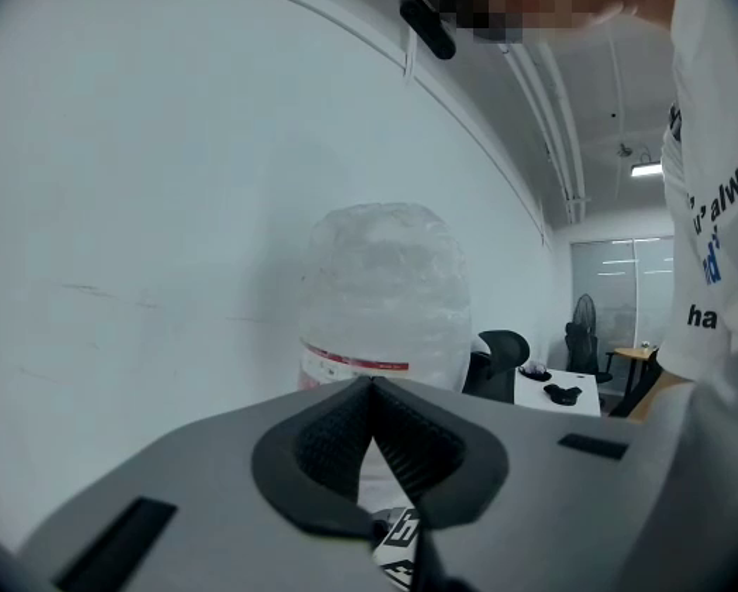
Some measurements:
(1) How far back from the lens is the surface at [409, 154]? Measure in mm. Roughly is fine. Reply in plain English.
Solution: Somewhere near 572mm.
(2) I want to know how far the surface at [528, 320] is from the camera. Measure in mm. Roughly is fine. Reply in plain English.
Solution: The surface at [528, 320] sits about 1553mm away.
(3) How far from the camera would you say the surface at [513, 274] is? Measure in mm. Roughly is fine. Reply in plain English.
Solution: Roughly 1221mm.
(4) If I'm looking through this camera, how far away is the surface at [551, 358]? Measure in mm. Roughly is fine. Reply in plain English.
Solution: Approximately 2741mm.
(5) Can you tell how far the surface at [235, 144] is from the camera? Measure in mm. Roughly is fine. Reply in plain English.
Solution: I'd estimate 292mm.
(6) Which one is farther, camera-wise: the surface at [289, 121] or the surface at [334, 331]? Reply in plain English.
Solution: The more distant is the surface at [289, 121].
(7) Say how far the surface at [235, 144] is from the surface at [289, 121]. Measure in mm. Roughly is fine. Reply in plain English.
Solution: I get 131mm.
